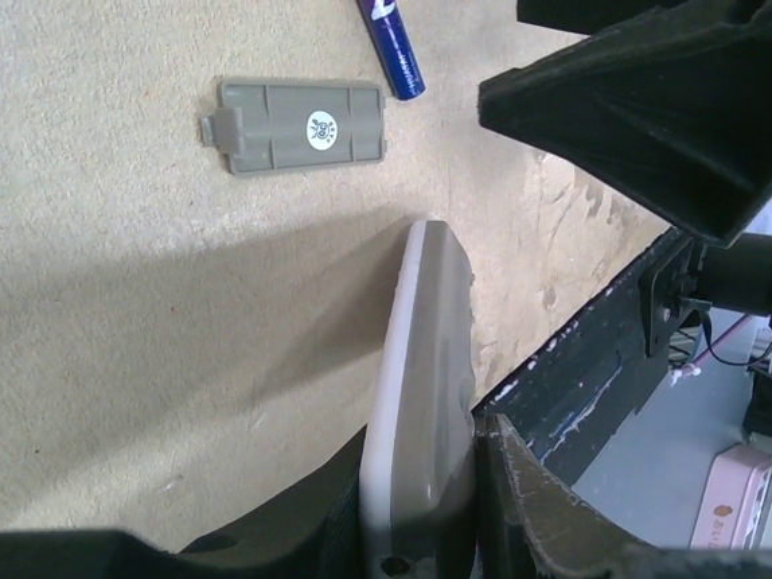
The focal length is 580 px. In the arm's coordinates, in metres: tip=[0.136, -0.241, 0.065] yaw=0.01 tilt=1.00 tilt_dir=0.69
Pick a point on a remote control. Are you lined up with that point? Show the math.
Remote control: pixel (422, 391)
Going straight down, the gripper lands at: (295, 367)
Offset right in the image: about -0.020 m (measured parallel to the ground, though from here the point appears right of the landing spot)
Offset up in the image: about 0.018 m (measured parallel to the ground, though from here the point appears below the landing spot)
Image right, in the arm's axes = (cos(yaw), sin(yaw)) = (cos(0.01), sin(0.01)) = (1.000, 0.010)
Image up, in the arm's axes = (-sin(yaw), cos(yaw)) = (-0.010, 1.000)
Move = offset right * image right + offset up * image up = -0.020 * (1.000, 0.010) + 0.018 * (-0.010, 1.000) = (-0.020, 0.018) m
New position = tip + move = (0.136, -0.241) + (-0.020, 0.018) = (0.116, -0.223) m
Distance to move = sqrt((-0.020)^2 + 0.018^2) = 0.027 m
Lined up (within 0.02 m)? 0.027 >= 0.02, so no
